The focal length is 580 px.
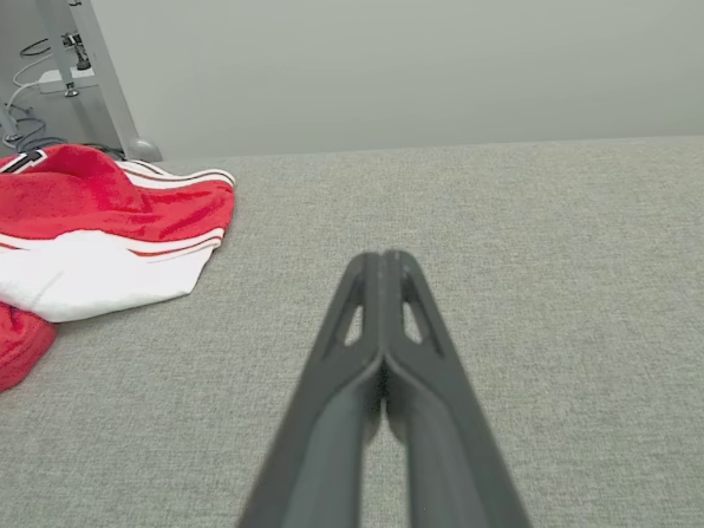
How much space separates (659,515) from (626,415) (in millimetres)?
43

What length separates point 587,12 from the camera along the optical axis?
0.581 metres

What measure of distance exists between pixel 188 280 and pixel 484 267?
0.560ft

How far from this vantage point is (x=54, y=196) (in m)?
0.360

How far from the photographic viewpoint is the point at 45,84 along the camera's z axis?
1.563 metres

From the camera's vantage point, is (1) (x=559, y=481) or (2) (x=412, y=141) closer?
(1) (x=559, y=481)

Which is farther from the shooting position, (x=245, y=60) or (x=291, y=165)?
(x=245, y=60)

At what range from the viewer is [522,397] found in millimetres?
259

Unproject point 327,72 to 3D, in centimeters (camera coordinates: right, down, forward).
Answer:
(-2.9, -22.5, 66.4)

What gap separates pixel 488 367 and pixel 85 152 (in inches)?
11.35

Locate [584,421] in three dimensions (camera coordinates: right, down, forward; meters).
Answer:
(0.099, 0.067, 0.247)

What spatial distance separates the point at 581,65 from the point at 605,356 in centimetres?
45.7

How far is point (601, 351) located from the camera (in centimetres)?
27.2

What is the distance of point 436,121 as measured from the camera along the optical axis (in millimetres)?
688

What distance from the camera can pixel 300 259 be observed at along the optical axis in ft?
1.140

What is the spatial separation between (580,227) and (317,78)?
0.420m

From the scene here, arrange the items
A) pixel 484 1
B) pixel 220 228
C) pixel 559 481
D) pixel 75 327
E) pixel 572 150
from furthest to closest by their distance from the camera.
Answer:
pixel 484 1 > pixel 572 150 > pixel 220 228 > pixel 75 327 > pixel 559 481

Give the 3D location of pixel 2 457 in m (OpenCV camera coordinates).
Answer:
(-0.160, 0.089, 0.267)

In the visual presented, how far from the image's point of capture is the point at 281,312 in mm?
314

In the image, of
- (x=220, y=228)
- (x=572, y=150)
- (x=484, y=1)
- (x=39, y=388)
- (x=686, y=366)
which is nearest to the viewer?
(x=686, y=366)

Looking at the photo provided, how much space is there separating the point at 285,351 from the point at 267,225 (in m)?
0.113

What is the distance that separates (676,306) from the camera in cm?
28.8

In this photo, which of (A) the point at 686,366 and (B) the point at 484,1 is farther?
(B) the point at 484,1
